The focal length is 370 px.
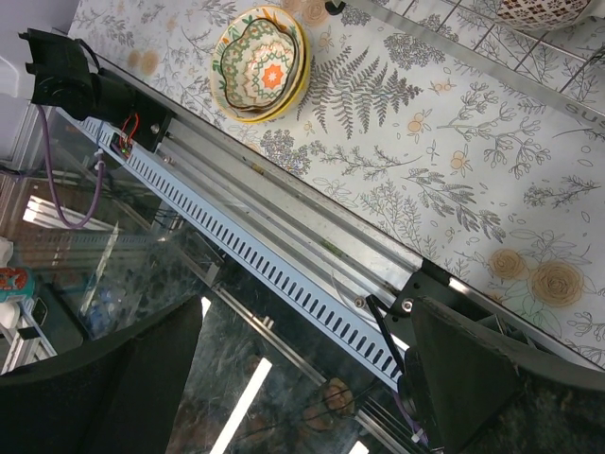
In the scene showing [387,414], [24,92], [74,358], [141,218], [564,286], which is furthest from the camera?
[141,218]

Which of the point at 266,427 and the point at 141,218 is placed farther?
the point at 141,218

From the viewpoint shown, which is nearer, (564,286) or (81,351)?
(81,351)

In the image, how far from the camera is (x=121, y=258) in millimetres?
593

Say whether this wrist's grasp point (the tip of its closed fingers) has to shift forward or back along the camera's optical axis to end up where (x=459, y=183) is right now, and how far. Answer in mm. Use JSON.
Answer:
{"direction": "forward", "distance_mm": 208}

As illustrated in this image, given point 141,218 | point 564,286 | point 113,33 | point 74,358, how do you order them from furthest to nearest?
point 113,33, point 141,218, point 564,286, point 74,358

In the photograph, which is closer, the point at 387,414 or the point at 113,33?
the point at 387,414

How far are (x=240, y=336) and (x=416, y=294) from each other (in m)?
0.377

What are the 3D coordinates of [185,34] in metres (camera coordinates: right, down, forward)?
(-0.176, -0.289, 0.538)

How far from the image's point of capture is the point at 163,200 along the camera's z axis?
0.552 meters

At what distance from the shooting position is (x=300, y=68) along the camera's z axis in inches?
14.57

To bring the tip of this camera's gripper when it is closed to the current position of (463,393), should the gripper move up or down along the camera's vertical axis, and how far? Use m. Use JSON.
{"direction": "down", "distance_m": 0.023}

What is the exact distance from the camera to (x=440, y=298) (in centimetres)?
11.0

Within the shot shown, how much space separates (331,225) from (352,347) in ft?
0.447

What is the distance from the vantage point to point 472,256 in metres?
0.350

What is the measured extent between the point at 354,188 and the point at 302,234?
81 mm

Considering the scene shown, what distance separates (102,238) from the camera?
2.035 ft

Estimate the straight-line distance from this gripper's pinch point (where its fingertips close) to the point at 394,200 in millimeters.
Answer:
261

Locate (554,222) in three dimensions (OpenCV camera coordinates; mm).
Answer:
(217, -8, 320)

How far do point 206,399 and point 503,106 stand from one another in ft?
1.616

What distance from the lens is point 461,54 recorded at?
1.179ft

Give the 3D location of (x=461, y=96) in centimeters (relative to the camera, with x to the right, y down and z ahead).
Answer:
(15.2, -13.1, 35.8)

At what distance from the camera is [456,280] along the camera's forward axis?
1.133 ft

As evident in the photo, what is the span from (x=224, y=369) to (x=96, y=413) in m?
0.439

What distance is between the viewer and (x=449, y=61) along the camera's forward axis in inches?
14.35

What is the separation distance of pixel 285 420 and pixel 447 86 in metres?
0.410

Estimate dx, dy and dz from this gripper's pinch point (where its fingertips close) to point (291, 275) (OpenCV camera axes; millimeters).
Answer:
(-16, 34, 294)
